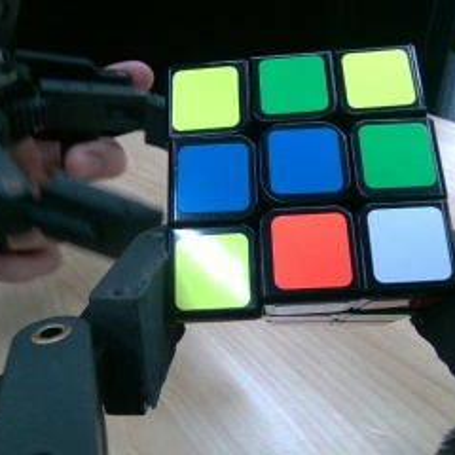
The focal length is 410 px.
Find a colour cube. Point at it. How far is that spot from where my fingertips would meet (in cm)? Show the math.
Where the fingertips would meet: at (298, 251), depth ≈ 11.2 cm
Colour cube: at (309, 241), depth ≈ 8.5 cm
Ahead = object depth − fingertip depth = 8.5 − 11.2 = -2.7 cm
Right of the fingertips ≈ 0.0 cm
Down from the fingertips ≈ -0.4 cm
Straight-line distance = √(ahead² + right² + down²) = √((-2.7)² + 0.0² + (-0.4)²) = 2.7 cm
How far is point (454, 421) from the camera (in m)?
0.201
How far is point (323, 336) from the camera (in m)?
0.246
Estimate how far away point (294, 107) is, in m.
0.094
